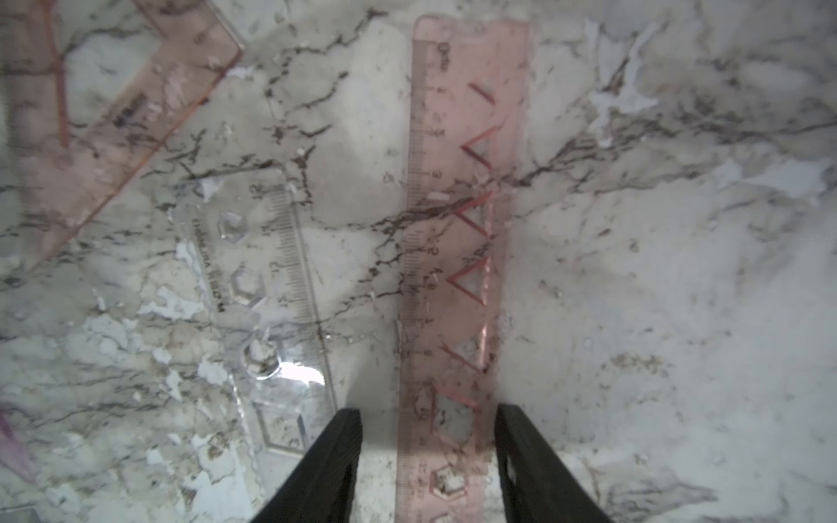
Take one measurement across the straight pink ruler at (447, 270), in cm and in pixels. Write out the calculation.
True size ≈ 3.0 cm
Edges: (402, 267), (503, 274)
Size in the image = √((503 − 402)² + (274 − 267)²) = 101 px
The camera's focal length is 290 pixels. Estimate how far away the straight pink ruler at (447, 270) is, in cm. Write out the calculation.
Distance from the camera = focal length × true size / size in the image = 290 × 3.0 / 101 = 8.6 cm
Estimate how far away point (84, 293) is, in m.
0.089
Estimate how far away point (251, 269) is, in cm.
8.7
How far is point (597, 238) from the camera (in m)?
0.086
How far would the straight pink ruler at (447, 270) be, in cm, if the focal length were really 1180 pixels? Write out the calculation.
Distance from the camera = focal length × true size / size in the image = 1180 × 3.0 / 101 = 35.0 cm
